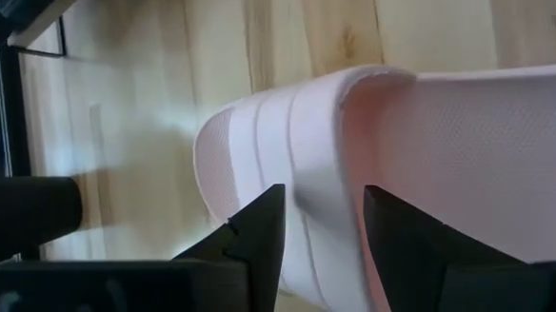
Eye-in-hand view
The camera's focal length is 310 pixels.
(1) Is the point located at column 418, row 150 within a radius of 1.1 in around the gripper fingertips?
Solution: no
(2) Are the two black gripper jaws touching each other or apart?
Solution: The two black gripper jaws are apart.
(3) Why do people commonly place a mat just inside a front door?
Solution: A mat helps to keep dirt and moisture from being carried into the home on shoes.
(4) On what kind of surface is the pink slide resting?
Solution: A pale wooden surface
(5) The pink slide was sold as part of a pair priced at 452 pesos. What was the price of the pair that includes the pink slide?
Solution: 452 pesos
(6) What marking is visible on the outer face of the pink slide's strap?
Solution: Parallel grooved lines
